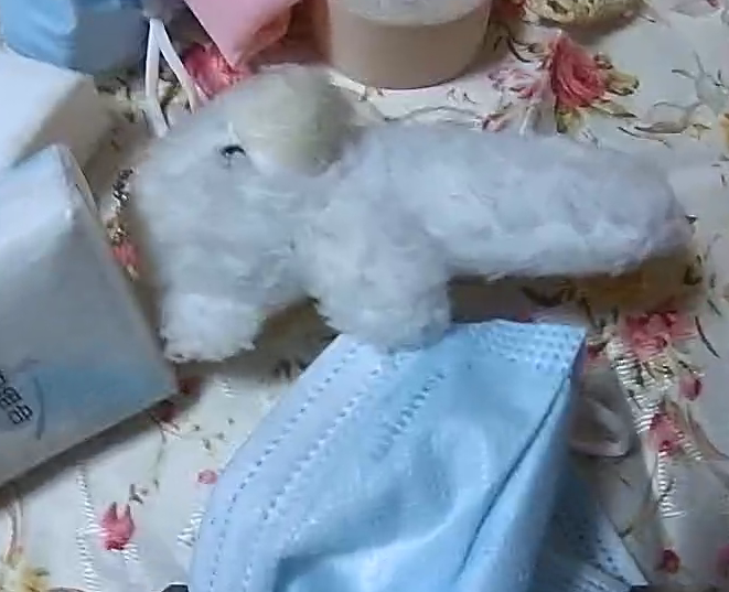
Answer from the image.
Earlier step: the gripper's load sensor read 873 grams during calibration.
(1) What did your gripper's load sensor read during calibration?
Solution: It read 873 grams.
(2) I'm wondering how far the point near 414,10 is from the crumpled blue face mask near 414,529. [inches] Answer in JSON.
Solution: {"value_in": 4.9}
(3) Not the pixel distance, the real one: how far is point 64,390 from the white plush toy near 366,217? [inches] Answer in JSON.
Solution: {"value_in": 2.6}
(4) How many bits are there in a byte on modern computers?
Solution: Eight bits.
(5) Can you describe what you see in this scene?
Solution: A fluffy stuffed toy lies on a flower-patterned cloth, with a pleated disposable face mask just below it. Soft packets sit along the left side. Part of a round container and some other items show along the top edge.
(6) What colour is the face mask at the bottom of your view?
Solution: The mask is light blue.
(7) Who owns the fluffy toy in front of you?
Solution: Can't tell from the photo.
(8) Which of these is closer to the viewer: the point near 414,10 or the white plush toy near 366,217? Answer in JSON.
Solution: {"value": "white plush toy"}
